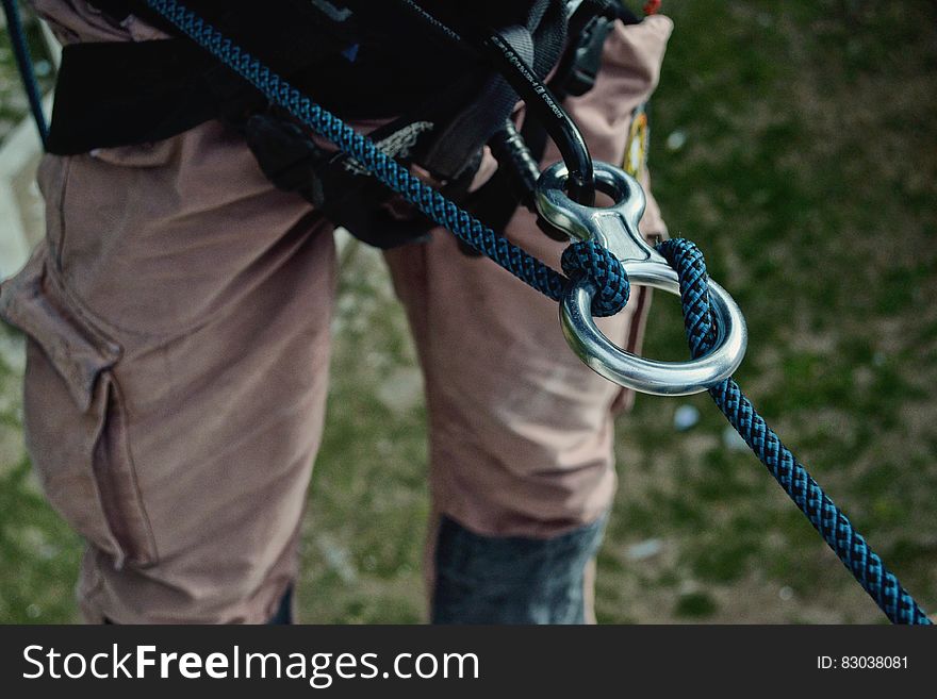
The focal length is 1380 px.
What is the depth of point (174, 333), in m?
0.96
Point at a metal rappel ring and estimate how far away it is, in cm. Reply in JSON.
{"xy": [639, 272], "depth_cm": 73.4}
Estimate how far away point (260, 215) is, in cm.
94.8
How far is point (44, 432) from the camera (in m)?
1.03
